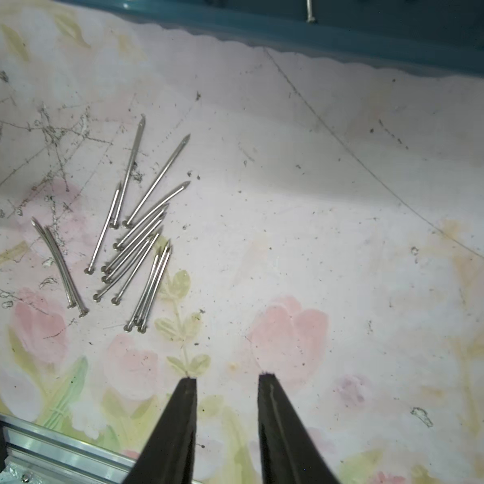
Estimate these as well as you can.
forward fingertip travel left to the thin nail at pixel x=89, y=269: 0.118 m.
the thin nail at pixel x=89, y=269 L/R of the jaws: Left.
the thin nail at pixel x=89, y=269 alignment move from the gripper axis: 0.109 m to the left / 0.030 m down.
